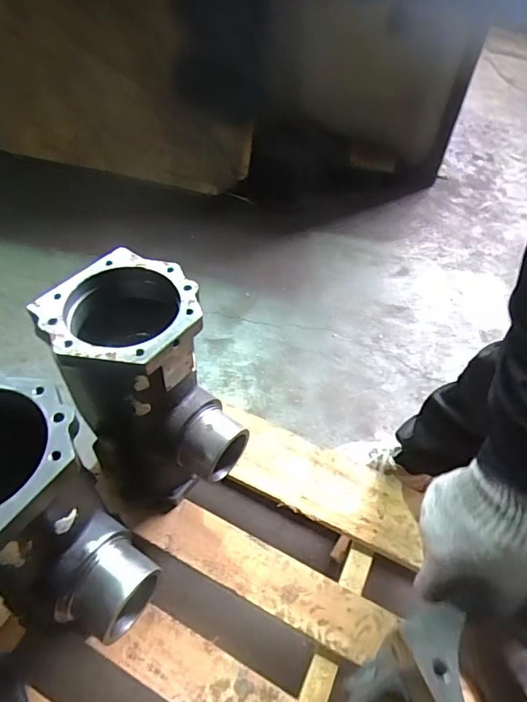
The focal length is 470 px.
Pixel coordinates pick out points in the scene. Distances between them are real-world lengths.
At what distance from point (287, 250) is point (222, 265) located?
0.736 ft

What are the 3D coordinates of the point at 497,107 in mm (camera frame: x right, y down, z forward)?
(1092, -1136, 2204)

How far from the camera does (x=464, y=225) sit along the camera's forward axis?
165.5 centimetres

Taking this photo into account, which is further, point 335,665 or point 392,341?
point 392,341

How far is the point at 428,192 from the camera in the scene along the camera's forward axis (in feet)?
5.914

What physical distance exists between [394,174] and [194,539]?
4.937 ft

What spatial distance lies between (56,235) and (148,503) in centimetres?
163.8

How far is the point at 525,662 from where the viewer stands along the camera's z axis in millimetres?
513

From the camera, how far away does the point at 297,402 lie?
117.7 centimetres

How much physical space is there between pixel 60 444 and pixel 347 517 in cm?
55.9

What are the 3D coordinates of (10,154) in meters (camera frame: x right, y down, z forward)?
(-1.078, -0.838, 2.013)

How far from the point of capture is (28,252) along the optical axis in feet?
5.046

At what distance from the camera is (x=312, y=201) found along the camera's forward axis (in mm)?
1774

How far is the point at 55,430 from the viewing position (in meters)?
0.483

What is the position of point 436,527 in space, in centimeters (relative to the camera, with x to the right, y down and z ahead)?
(13.4, 13.7, 36.6)

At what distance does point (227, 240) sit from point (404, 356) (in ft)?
2.514

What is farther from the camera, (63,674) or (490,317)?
(490,317)

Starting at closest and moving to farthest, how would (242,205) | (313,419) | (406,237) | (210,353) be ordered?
(313,419)
(210,353)
(406,237)
(242,205)

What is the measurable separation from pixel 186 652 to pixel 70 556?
296 millimetres

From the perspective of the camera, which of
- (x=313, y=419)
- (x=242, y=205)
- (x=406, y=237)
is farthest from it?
(x=242, y=205)

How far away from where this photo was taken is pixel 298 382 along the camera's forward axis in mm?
1210

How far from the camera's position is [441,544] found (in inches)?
14.13

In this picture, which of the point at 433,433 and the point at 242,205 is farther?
the point at 242,205
